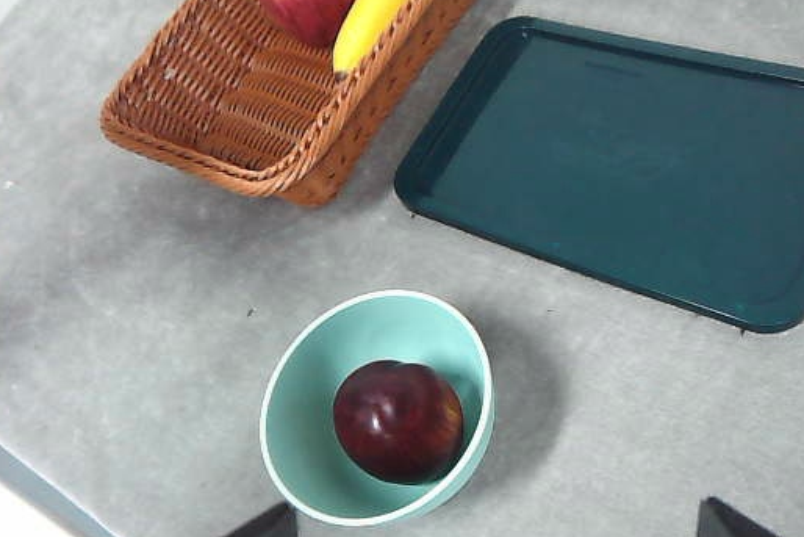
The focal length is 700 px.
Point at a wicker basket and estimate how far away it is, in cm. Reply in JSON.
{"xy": [252, 97], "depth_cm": 53.3}
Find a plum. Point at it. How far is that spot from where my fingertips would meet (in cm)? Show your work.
Where the fingertips would meet: pixel (503, 522), depth ≈ 12.3 cm
Plum: pixel (399, 420), depth ≈ 32.6 cm
Ahead = object depth − fingertip depth = 32.6 − 12.3 = 20.3 cm
Right of the fingertips ≈ -4.6 cm
Down from the fingertips ≈ 0.1 cm
Distance = √(ahead² + right² + down²) = √(20.3² + (-4.6)² + 0.1²) = 20.8 cm
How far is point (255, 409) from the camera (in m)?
0.42
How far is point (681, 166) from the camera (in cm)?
40.7
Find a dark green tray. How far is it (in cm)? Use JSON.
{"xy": [657, 158], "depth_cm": 41.4}
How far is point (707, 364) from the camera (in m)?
0.36
